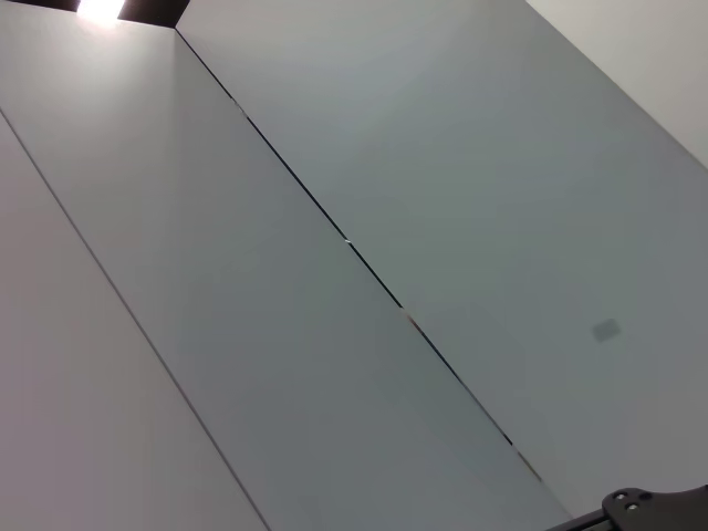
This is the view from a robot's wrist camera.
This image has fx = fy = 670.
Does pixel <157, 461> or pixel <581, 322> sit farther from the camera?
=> pixel <581, 322>
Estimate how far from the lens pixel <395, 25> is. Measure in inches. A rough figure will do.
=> 33
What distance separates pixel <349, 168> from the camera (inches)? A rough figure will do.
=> 35
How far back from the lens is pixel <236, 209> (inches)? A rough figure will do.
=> 31
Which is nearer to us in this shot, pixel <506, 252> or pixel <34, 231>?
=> pixel <34, 231>
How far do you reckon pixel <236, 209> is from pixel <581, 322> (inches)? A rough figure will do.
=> 16
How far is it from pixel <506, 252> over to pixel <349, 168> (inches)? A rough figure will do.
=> 9
